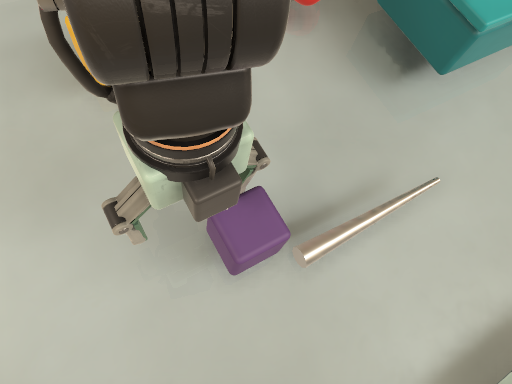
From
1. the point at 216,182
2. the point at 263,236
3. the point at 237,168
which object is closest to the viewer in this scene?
the point at 216,182

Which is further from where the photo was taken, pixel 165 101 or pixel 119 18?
pixel 165 101

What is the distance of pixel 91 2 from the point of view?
103 mm

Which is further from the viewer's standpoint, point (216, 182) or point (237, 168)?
point (237, 168)

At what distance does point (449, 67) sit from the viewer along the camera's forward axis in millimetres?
504

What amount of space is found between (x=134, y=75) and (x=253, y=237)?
0.728 feet

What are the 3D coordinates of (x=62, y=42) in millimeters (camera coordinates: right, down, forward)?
(-73, -57, 140)

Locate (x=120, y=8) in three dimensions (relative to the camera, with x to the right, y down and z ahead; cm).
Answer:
(-3.9, -5.3, 10.6)

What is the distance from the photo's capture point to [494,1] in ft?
1.49

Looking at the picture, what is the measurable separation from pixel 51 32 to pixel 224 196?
12.0 cm

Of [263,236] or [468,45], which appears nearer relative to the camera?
[263,236]

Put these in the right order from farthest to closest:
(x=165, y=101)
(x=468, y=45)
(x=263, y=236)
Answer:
(x=468, y=45)
(x=263, y=236)
(x=165, y=101)

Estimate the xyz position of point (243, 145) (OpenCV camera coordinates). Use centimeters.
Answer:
(-0.8, -2.8, 22.6)

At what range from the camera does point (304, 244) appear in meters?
0.38

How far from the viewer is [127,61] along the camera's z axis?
0.12 metres

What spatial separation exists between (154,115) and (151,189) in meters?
0.06

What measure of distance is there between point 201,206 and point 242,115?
0.06 metres

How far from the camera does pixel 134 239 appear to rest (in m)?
0.31

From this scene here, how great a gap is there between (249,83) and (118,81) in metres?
0.06

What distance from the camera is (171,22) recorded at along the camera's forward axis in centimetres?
11.3

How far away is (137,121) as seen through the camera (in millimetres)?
165

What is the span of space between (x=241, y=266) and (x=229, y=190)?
137 millimetres

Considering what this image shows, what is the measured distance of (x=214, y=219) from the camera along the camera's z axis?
1.099ft
